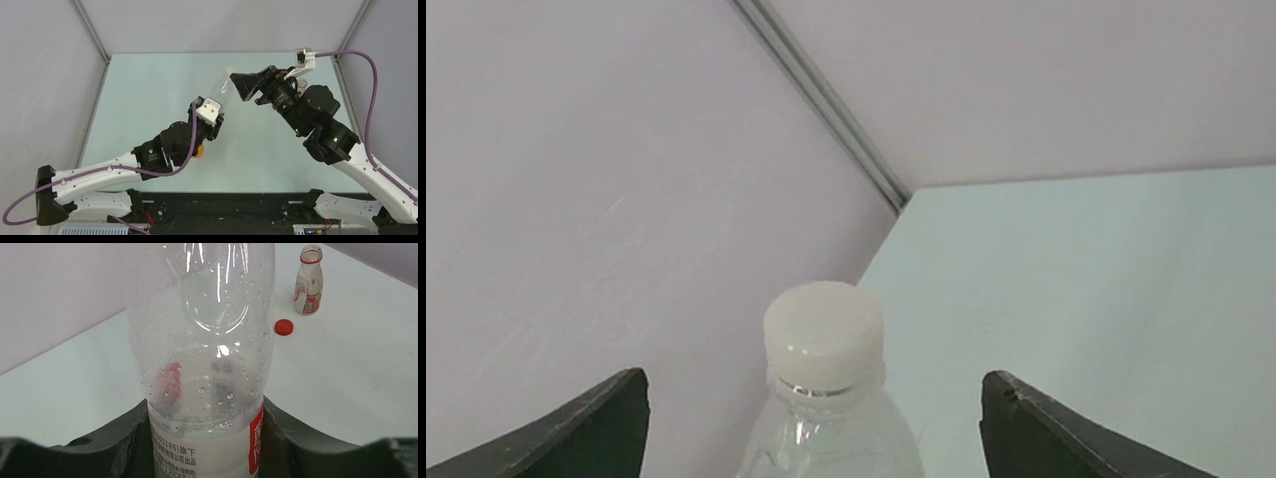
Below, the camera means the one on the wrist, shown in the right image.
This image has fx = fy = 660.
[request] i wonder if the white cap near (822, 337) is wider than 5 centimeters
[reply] no
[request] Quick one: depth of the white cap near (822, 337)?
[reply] approx. 18.3 centimeters
